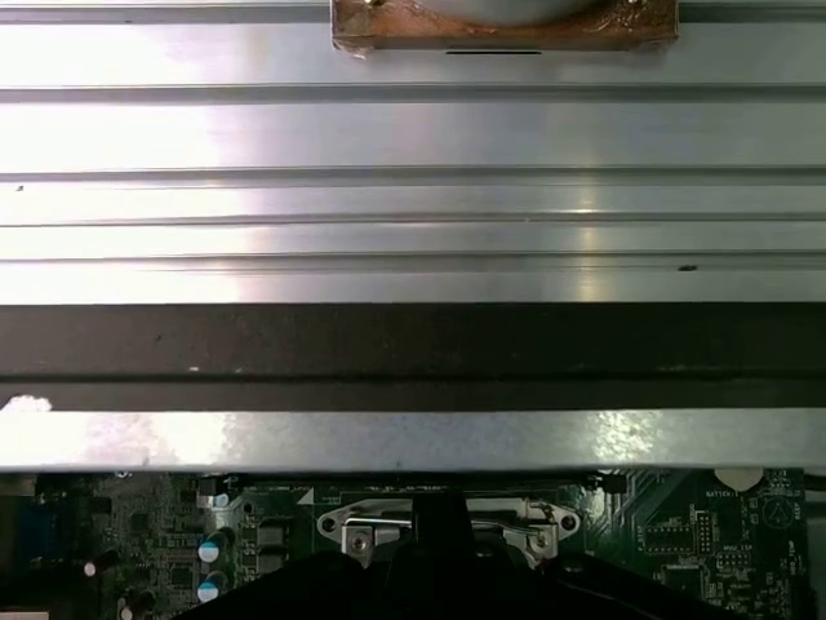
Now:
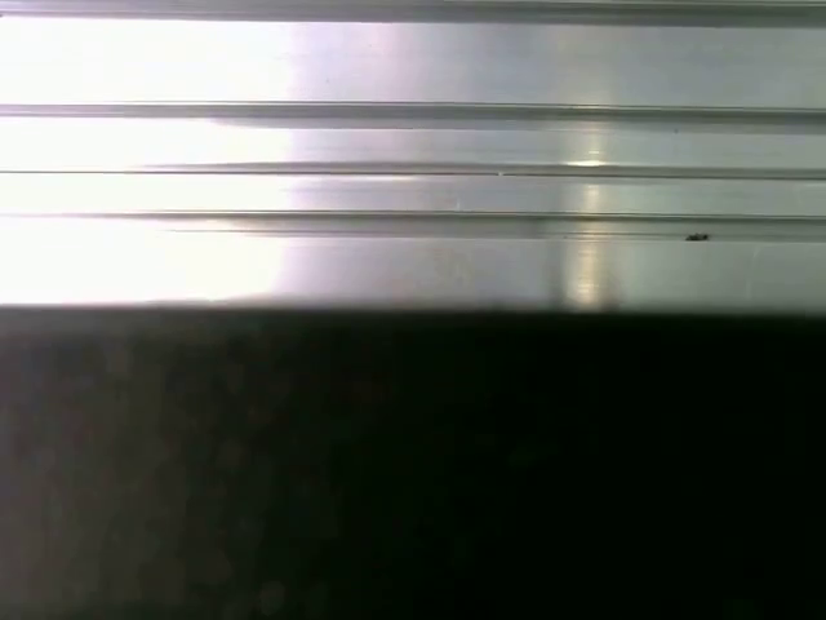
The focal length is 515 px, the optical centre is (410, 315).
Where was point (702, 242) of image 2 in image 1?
[691, 271]
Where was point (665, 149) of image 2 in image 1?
[658, 198]
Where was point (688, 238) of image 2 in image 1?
[679, 268]
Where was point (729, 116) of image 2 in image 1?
[708, 172]
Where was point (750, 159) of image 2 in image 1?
[726, 205]
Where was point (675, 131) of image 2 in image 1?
[665, 184]
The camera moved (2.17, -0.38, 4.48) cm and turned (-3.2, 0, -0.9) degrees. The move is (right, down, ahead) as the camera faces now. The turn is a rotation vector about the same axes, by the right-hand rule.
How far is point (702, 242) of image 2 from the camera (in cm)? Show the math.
Same point in image 1: (691, 271)
Lens distortion: small
Corrected for the turn = (691, 271) rotated by (3.2, 0, 0.9) degrees = (694, 246)
Parallax in x = 694 - 702 = -8 px, too small to triangulate
Depth: about 18.7 cm
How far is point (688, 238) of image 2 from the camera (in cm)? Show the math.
Same point in image 1: (679, 268)
Lens distortion: small
Corrected for the turn = (679, 268) rotated by (3.2, 0, 0.9) degrees = (682, 243)
Parallax in x = 682 - 688 = -6 px, too small to triangulate
Depth: about 19.5 cm
